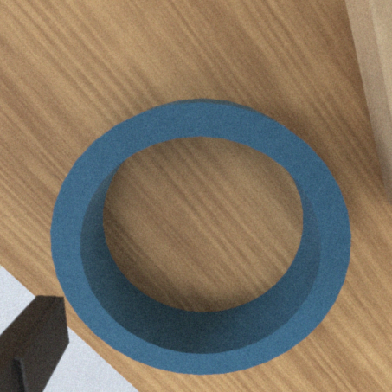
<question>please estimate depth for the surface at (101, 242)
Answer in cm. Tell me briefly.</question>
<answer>The surface at (101, 242) is at a depth of 13.4cm.</answer>
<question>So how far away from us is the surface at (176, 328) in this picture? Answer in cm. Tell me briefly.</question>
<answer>The depth of the surface at (176, 328) is 13.6cm.</answer>
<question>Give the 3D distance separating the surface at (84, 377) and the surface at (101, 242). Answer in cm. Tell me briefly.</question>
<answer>Straight-line distance, the surface at (84, 377) to the surface at (101, 242): 145.2cm.</answer>
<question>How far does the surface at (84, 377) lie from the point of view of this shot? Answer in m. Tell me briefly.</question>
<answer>The depth of the surface at (84, 377) is 1.365m.</answer>
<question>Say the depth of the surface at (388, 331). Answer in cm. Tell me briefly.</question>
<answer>From the viewpoint of this photo, the surface at (388, 331) is 14.6cm away.</answer>
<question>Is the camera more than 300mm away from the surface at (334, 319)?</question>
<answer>No</answer>
